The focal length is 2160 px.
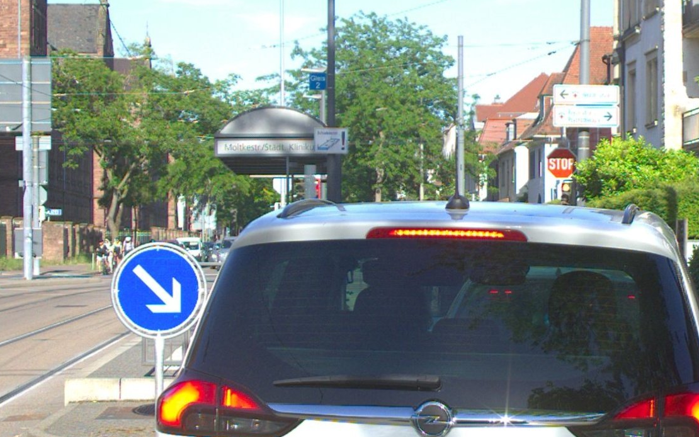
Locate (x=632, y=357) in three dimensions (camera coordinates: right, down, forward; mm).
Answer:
(784, 384, 5956)

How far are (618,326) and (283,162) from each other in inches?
1171

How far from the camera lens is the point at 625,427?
5.76 m

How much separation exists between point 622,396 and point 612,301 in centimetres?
31

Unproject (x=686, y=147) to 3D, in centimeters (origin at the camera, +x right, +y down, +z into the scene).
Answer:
(928, -196, 5934)

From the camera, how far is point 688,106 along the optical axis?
6659cm

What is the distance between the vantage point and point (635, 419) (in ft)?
19.0

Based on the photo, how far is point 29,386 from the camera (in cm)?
2183

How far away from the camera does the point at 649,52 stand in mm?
73635

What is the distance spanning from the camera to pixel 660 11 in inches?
2795

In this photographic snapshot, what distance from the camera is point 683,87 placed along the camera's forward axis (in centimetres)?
6681

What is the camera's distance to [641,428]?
5790 mm

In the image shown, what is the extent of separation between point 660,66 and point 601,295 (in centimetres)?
6634

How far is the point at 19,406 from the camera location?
19466 millimetres

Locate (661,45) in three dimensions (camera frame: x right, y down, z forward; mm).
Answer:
(10290, -5661, 71018)
